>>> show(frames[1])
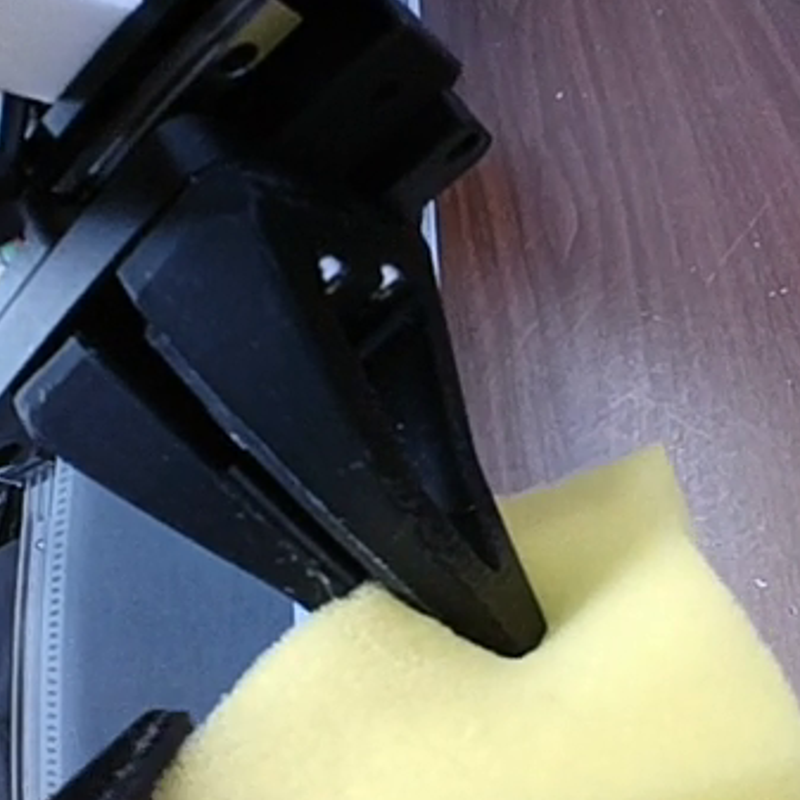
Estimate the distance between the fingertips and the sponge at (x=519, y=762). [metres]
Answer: 0.018
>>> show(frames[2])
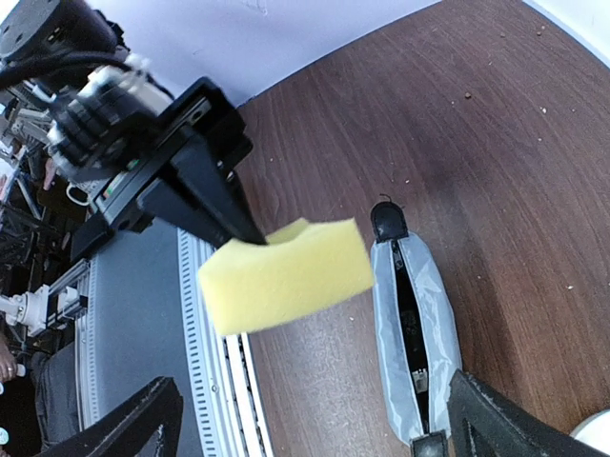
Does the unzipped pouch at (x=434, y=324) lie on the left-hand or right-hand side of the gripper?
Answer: right
